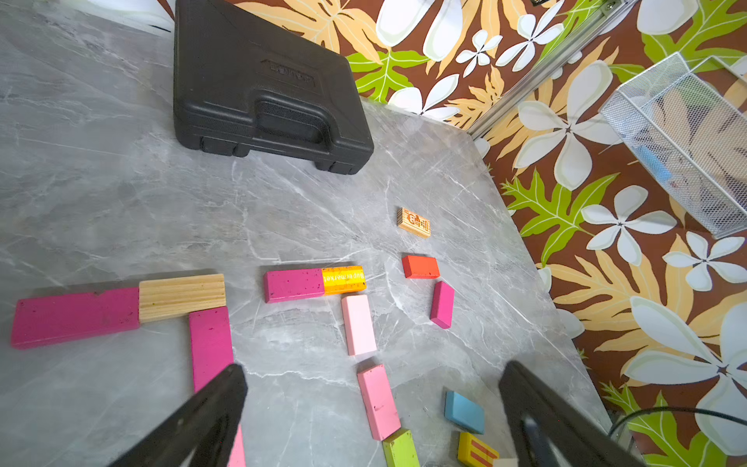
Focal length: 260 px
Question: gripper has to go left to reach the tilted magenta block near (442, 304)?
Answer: no

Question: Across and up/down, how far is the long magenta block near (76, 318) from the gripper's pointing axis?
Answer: left 8.1 inches, down 1.8 inches

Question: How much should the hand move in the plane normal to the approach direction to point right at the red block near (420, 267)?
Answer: right 2.9 inches, down 5.3 inches

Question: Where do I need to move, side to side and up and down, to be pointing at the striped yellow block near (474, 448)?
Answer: right 4.8 inches, down 10.7 inches

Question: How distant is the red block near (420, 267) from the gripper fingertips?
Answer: 12.1 inches

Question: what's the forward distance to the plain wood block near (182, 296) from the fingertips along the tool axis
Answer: 4.3 inches

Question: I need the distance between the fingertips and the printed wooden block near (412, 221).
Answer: 13.6 inches

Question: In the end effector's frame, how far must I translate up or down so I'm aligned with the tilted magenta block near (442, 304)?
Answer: down 7.0 inches

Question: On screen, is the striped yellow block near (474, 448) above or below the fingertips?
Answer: below

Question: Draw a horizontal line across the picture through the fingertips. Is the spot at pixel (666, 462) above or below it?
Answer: below

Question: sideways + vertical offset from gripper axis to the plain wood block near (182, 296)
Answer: left 6.3 inches, down 2.3 inches

